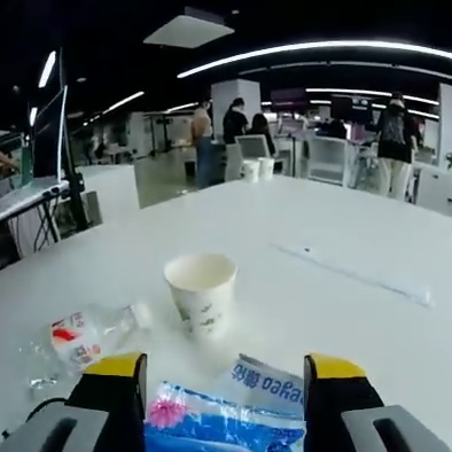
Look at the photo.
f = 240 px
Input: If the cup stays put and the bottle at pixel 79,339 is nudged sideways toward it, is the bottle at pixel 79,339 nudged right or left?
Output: right
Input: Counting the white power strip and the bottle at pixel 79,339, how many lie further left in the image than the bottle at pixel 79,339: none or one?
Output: none
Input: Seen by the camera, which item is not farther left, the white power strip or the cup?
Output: the white power strip
